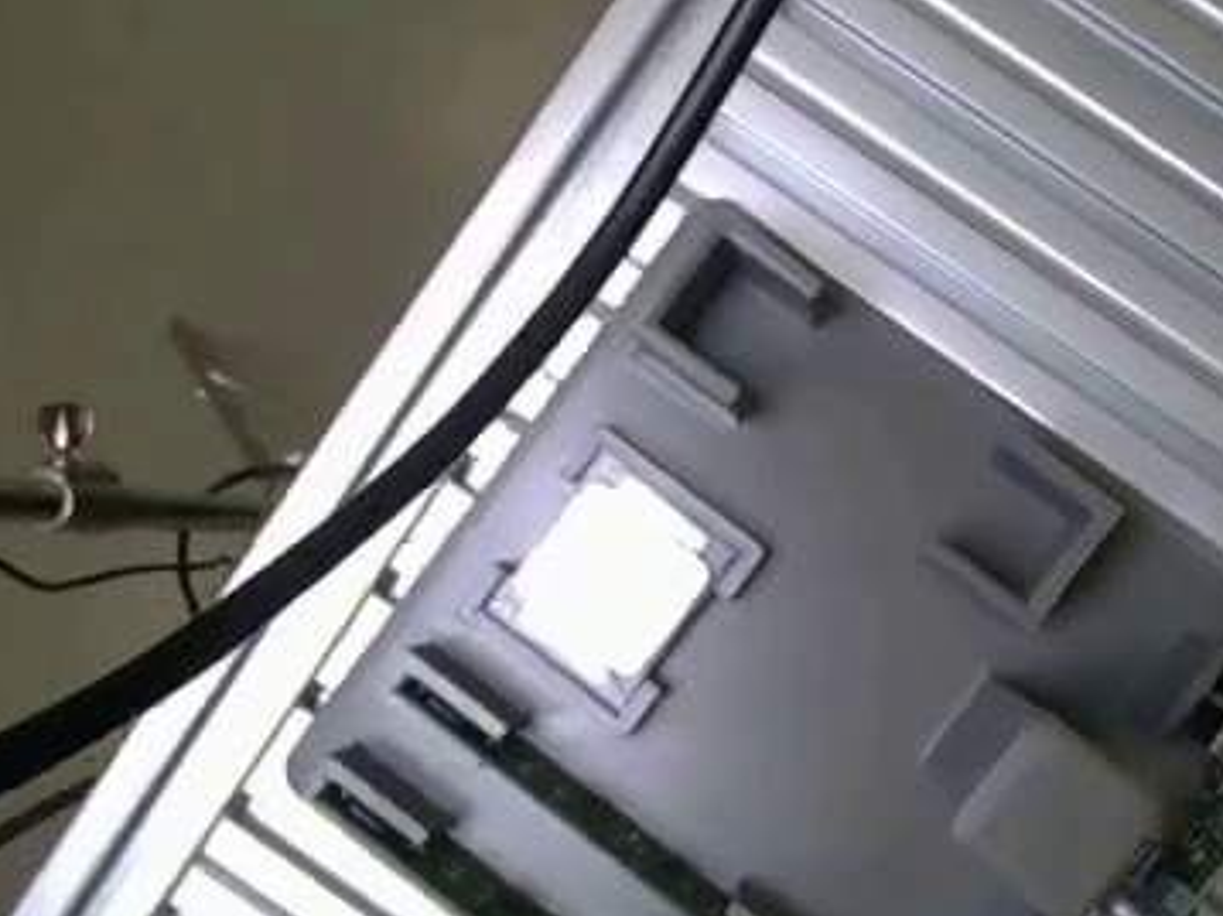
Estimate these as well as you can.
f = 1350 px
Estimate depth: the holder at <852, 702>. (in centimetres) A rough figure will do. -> Its depth is about 37 cm.
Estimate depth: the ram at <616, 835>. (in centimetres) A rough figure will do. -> Its depth is about 36 cm.
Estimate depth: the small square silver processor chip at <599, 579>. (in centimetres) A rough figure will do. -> Its depth is about 36 cm.
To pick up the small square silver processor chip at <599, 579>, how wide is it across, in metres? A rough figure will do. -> I'd put it at 0.04 m.
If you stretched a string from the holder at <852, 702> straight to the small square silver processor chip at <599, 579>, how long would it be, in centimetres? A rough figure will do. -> Somewhere around 8 cm.
